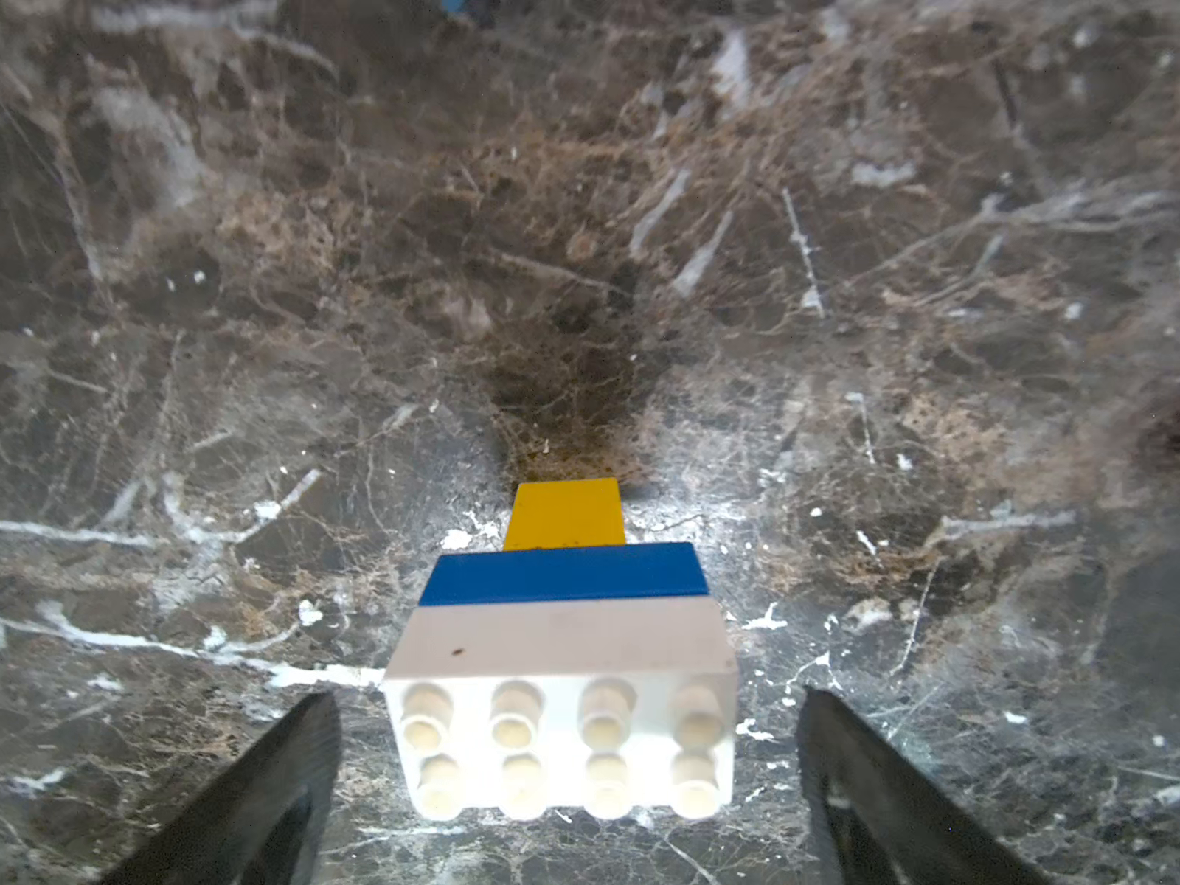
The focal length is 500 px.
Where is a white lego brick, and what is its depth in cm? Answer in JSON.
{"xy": [506, 671], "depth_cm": 8.9}
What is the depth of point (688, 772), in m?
0.09
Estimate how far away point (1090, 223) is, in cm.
13.2
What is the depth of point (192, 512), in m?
0.17
